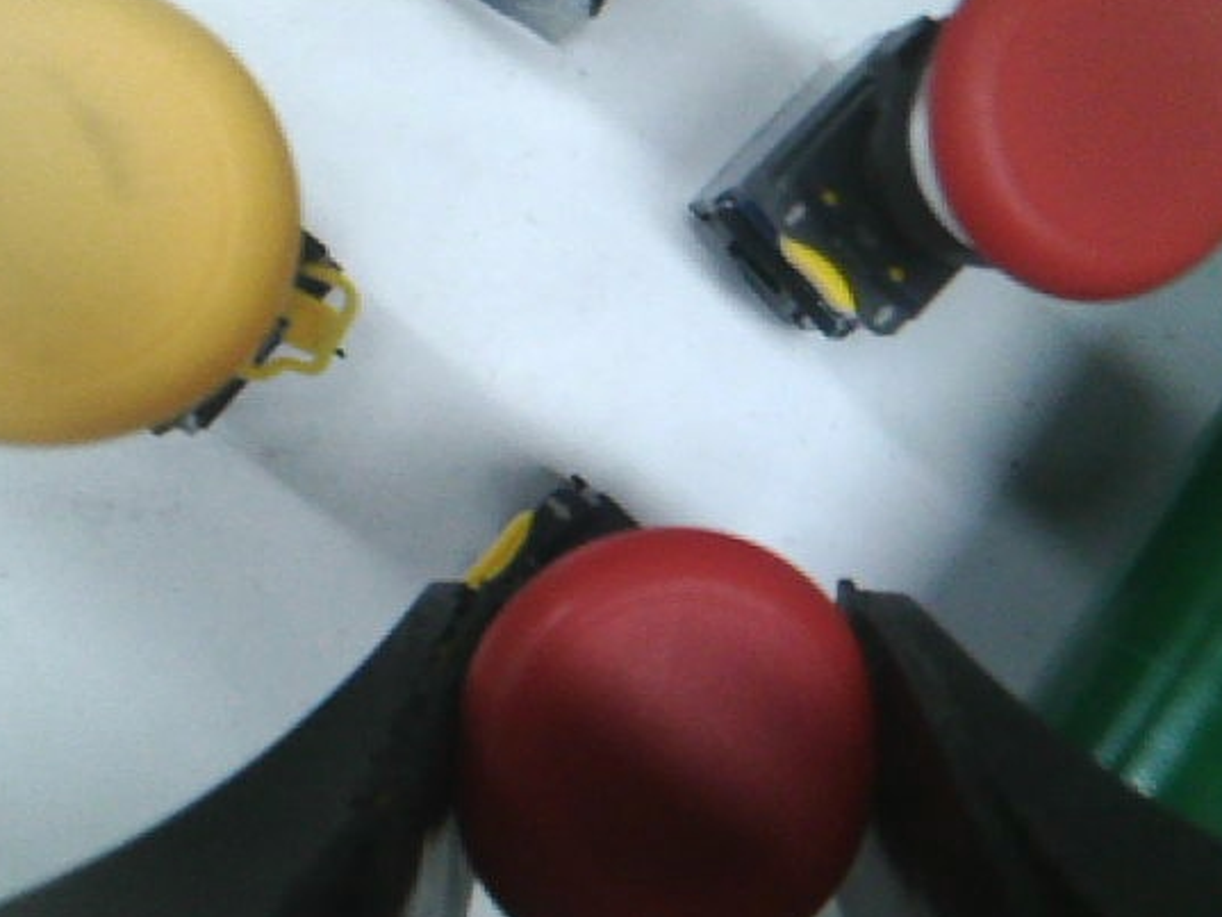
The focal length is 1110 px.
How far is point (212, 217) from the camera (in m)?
0.089
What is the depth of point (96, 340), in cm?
8.7
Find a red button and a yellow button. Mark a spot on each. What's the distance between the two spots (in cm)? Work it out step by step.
Red button: pixel (665, 747), depth ≈ 9.8 cm
Yellow button: pixel (87, 194), depth ≈ 8.6 cm
Offset in the image plane ≈ 6.4 cm
Depth offset = 9.8 - 8.6 = 1.2 cm
Distance = sqrt(offset in the image plane^2 + depth offset^2) = sqrt(6.4^2 + 1.2^2) = 6.5 cm
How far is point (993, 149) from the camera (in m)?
0.108
